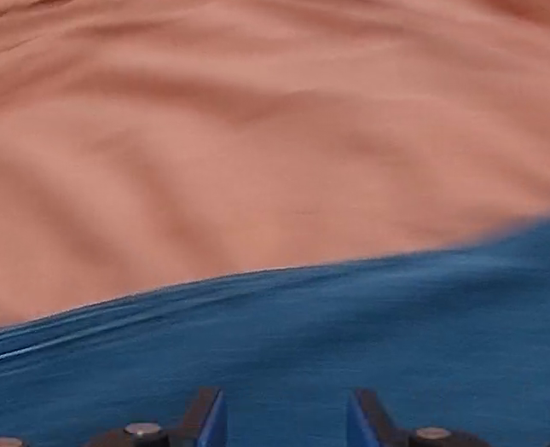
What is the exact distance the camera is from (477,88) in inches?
14.19

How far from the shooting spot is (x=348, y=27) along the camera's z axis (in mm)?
451

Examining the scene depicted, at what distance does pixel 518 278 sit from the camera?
0.832ft

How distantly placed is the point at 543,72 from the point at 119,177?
26.6 centimetres

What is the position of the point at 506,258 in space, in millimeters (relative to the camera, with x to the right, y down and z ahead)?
(99, 14, 262)

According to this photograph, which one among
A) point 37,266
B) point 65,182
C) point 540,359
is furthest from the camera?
point 65,182

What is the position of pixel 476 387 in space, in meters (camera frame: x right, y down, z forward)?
(0.075, 0.061, 0.225)

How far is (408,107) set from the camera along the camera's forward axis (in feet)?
1.184

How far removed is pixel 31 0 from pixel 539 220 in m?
0.610

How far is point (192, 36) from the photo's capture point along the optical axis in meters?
0.494

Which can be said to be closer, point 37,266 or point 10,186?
point 37,266

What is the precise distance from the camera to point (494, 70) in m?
0.369

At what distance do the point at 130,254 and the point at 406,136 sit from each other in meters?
0.162

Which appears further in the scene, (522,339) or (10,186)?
(10,186)

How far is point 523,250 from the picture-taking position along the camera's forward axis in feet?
0.865

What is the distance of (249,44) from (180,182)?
154mm

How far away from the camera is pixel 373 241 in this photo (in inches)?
11.61

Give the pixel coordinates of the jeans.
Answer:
(295, 342)
